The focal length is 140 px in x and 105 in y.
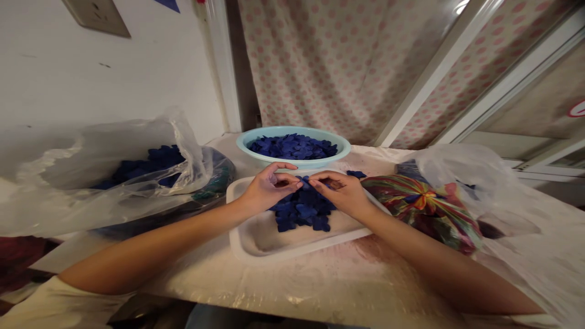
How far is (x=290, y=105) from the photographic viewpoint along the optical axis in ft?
2.422

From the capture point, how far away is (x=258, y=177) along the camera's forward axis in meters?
0.223

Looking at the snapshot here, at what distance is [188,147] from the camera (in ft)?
0.813

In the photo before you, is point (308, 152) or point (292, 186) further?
point (308, 152)

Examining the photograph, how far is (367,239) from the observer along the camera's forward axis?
11.18 inches

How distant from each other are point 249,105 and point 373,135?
2.392ft

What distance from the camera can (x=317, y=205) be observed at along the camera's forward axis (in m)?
0.320

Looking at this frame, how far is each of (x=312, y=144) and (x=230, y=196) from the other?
322 millimetres

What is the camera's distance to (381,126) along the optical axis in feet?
2.513

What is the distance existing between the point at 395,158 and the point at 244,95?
2.822 ft

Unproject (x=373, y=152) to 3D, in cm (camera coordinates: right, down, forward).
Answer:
(40.5, -7.5, 66.5)

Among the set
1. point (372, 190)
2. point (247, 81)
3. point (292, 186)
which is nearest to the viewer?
point (292, 186)

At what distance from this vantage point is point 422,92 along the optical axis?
0.553m

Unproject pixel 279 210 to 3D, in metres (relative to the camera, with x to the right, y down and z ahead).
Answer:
(-0.016, 0.134, 0.314)

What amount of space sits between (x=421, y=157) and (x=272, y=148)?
41.5cm

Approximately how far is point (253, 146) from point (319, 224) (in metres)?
0.332

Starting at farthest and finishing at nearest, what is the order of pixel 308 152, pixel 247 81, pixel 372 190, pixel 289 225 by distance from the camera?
pixel 247 81 > pixel 308 152 > pixel 372 190 > pixel 289 225

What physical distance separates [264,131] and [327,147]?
9.31 inches

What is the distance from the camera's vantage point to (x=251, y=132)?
484mm

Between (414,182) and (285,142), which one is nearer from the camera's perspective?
(414,182)

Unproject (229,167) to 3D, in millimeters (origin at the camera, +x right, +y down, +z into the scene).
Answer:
(-146, 8, 366)

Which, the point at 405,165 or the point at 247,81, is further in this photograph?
the point at 247,81

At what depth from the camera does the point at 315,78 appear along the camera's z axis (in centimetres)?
66.0
